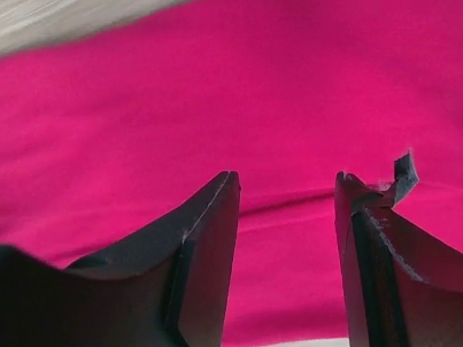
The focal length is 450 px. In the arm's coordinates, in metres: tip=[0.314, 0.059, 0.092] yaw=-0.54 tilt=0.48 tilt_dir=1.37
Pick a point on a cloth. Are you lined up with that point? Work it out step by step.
Cloth: pixel (287, 81)
Spot straight below the gripper: (315, 97)
Gap right in the image ≈ -0.014 m
Gap up in the image ≈ 0.008 m
Image right, in the arm's axes = (cos(yaw), sin(yaw)) = (cos(-0.54), sin(-0.54)) = (0.858, -0.514)
Image up, in the arm's axes = (-sin(yaw), cos(yaw)) = (0.514, 0.858)
Move = gap right * image right + gap up * image up = -0.014 * (0.858, -0.514) + 0.008 * (0.514, 0.858) = (-0.008, 0.014) m
Target = tip + move = (0.314, 0.059) + (-0.008, 0.014) = (0.306, 0.073) m
Distance to move = sqrt((-0.008)^2 + 0.014^2) = 0.016 m
Lined up (within 0.02 m)? 0.016 < 0.02, so yes
